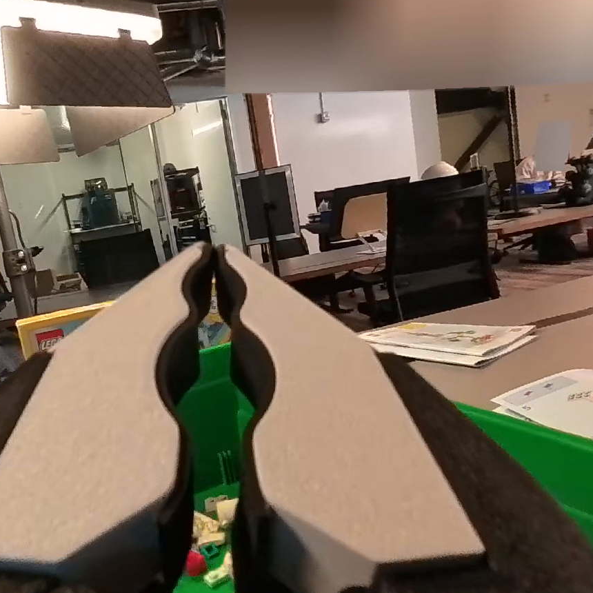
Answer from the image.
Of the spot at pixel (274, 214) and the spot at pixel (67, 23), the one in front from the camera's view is the spot at pixel (67, 23).
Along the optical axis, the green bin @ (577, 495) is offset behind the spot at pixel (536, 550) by 5.2 inches.
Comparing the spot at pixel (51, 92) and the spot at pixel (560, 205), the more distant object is the spot at pixel (560, 205).
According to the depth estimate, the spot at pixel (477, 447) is 3.3 inches from the camera.
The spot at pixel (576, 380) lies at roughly 18.5 inches from the camera.
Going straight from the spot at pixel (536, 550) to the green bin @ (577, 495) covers 6.0 inches.
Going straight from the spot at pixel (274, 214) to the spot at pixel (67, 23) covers 74.1 inches.
